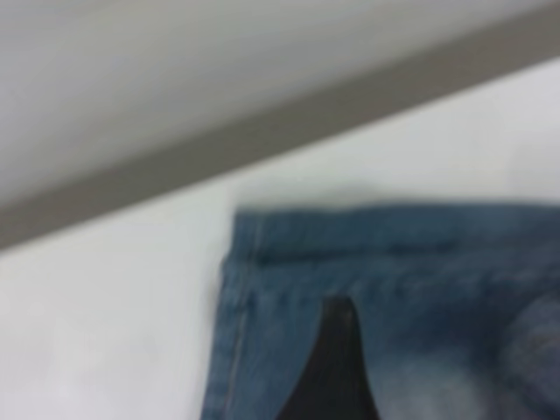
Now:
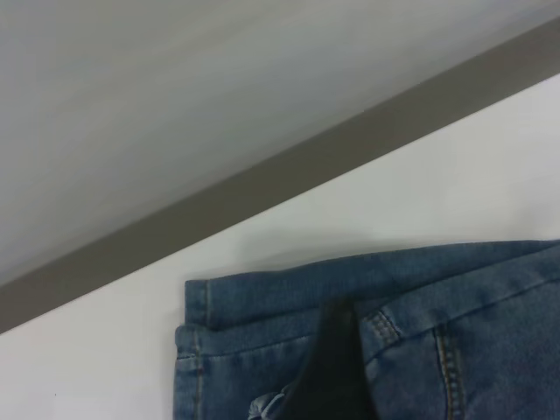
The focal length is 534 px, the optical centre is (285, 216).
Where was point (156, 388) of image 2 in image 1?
[194, 319]
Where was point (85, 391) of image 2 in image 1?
[119, 315]
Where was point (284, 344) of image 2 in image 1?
[337, 287]
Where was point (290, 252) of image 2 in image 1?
[349, 190]
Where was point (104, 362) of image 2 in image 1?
[141, 287]
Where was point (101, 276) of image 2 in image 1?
[142, 197]
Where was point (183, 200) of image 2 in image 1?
[236, 123]
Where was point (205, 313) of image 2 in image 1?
[252, 247]
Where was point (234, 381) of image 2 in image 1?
[279, 321]
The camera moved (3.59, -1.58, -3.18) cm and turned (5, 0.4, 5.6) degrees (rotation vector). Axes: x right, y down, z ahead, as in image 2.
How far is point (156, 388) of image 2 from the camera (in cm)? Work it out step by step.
Same point in image 1: (194, 319)
Lens distortion: small
Without the rotation = (194, 319) rotated by (-5, -0.4, -5.6) degrees = (201, 377)
Shift in x = 201 - 156 = 45 px
Pixels from centre = 201 - 285 = -84 px
Depth = (focal length × move right - pixels from centre × move ahead) / shift = (534 × 3.59 - (-84) × (-3.18)) / 45 = (1917.06 - 267.12) / 45 = 1649.94 / 45 = 36.7 cm
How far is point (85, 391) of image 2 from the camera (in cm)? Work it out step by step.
Same point in image 1: (119, 315)
Lens distortion: small
Without the rotation = (119, 315) rotated by (-5, -0.4, -5.6) degrees = (124, 381)
Shift in x = 124 - 85 = 39 px
Pixels from centre = 124 - 285 = -161 px
Depth = (focal length × move right - pixels from centre × move ahead) / shift = (534 × 3.59 - (-161) × (-3.18)) / 39 = (1917.06 - 511.98) / 39 = 1405.08 / 39 = 36.0 cm
